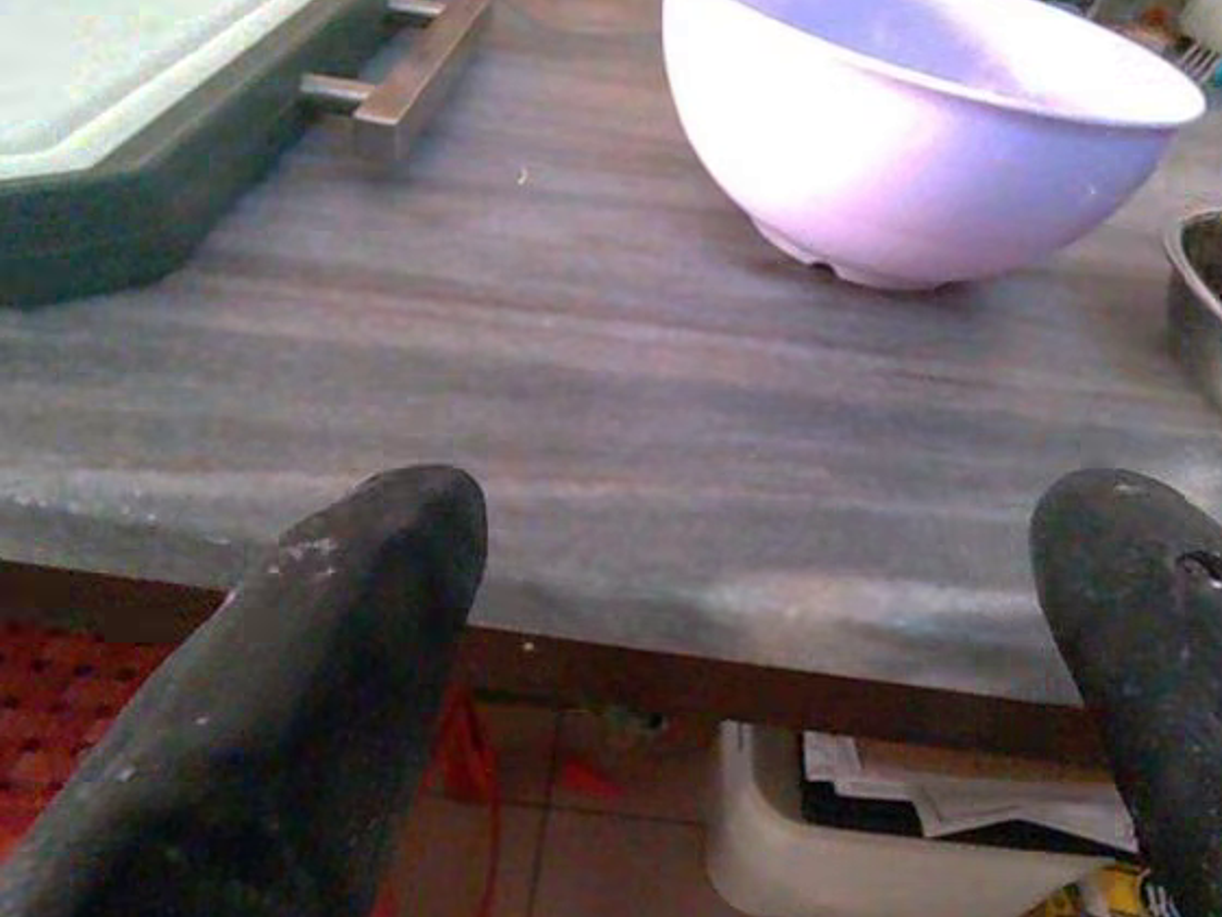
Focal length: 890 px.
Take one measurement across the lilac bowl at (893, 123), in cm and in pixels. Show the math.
Physical size ≈ 11.4 cm
Edge pixels: (664, 47), (1125, 201)
Size in pixels = √((1125 − 664)² + (201 − 47)²) = 486 px
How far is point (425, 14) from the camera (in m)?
0.298
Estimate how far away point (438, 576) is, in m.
0.086
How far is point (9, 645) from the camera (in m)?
0.347
